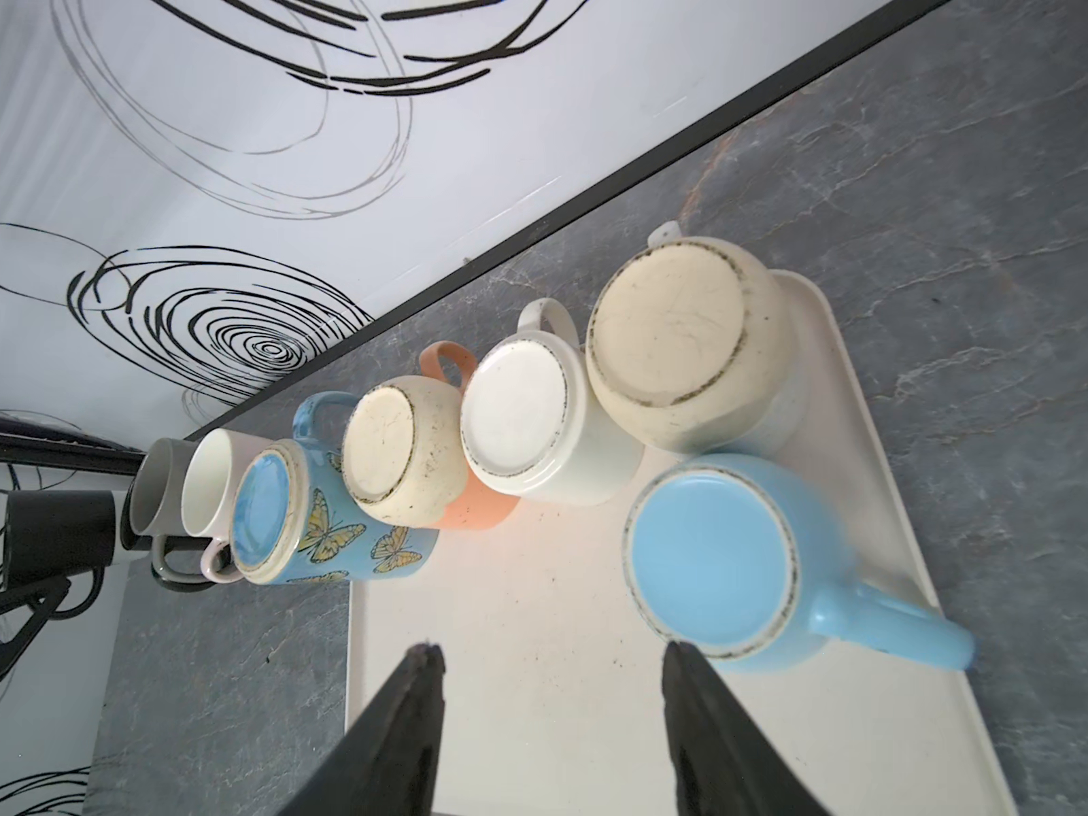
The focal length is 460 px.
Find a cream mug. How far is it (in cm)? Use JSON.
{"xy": [691, 344], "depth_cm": 17.5}
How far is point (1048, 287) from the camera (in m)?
0.196
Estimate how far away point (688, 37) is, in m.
0.285
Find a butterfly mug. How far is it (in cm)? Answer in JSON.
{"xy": [305, 536], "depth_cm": 26.6}
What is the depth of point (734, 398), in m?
0.168
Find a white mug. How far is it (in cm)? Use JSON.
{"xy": [224, 454], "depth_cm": 38.0}
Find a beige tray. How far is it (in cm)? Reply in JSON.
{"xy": [555, 729], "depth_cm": 26.6}
